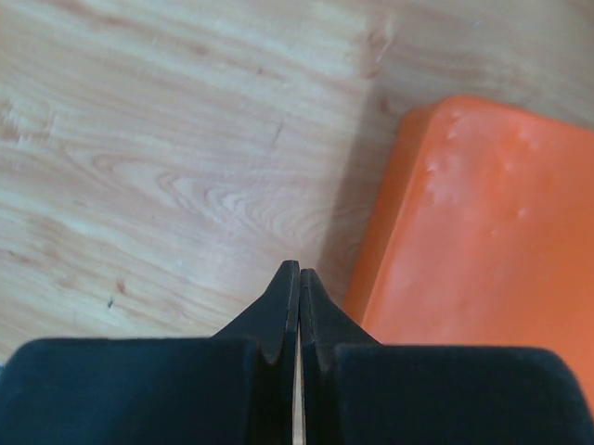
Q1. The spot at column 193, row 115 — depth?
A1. 24.7 cm

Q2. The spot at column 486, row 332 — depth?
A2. 19.5 cm

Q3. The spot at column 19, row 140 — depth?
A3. 25.3 cm

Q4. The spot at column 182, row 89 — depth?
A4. 24.4 cm

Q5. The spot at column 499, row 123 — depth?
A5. 17.6 cm

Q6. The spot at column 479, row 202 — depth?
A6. 18.3 cm

